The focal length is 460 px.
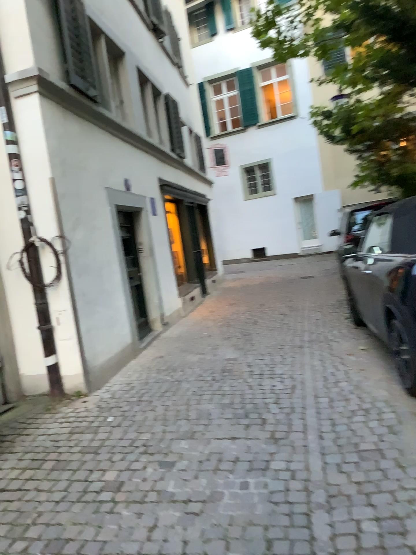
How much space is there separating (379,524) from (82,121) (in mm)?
4417

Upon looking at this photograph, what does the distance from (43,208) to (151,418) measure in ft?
6.96

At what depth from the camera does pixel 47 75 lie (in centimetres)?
423

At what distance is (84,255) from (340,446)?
117 inches

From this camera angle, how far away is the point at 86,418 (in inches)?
145

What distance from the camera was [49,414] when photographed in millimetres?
3904

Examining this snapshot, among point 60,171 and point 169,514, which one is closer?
point 169,514

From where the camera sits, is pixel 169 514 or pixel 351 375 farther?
pixel 351 375

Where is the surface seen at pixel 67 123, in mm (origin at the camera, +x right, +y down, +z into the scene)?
(-1366, -1443, 4516)

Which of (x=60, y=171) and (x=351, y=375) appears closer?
(x=351, y=375)

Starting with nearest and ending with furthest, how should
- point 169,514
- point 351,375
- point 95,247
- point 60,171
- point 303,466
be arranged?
point 169,514
point 303,466
point 351,375
point 60,171
point 95,247

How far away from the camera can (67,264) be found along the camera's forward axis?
13.9ft

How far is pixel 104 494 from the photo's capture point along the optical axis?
8.34 ft

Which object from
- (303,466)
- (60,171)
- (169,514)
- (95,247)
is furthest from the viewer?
(95,247)

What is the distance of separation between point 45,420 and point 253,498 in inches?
83.0

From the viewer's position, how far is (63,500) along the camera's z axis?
2521 millimetres

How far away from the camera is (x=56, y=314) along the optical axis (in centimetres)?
428

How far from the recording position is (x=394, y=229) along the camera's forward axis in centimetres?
370

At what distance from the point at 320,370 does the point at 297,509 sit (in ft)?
6.84

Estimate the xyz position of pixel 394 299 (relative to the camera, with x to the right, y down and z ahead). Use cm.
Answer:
(132, 19, 325)

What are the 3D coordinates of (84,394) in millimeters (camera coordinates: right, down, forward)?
(-1142, 1147, 4309)

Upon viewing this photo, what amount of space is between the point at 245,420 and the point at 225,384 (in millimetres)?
874

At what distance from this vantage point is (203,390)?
4.07m
